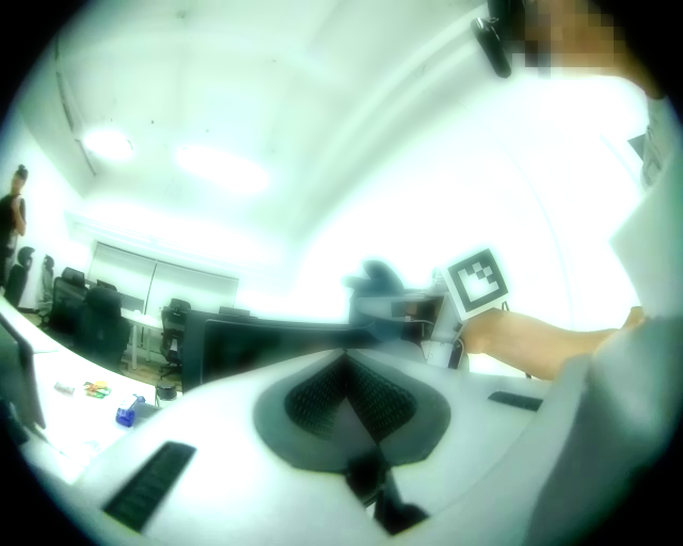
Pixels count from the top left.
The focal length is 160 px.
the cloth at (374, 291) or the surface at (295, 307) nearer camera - the cloth at (374, 291)
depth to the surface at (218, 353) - 0.12 m
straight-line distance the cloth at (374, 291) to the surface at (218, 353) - 0.20 m
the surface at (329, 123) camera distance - 1.62 m
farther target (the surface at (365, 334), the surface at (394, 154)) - the surface at (394, 154)
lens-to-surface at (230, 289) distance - 2.73 m
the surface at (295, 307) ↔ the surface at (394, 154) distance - 2.70 m
